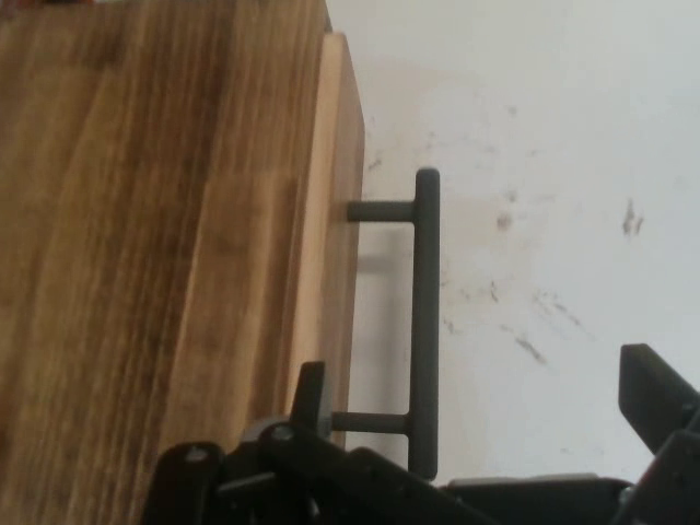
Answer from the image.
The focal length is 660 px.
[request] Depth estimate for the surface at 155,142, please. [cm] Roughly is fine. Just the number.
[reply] 35
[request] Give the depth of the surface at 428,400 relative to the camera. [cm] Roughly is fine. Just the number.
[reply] 34
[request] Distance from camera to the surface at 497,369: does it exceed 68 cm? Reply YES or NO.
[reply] NO.
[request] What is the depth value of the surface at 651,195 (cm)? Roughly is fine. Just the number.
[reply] 44
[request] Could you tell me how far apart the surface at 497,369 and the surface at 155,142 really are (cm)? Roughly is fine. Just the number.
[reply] 24
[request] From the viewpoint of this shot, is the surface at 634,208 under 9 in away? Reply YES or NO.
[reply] NO.
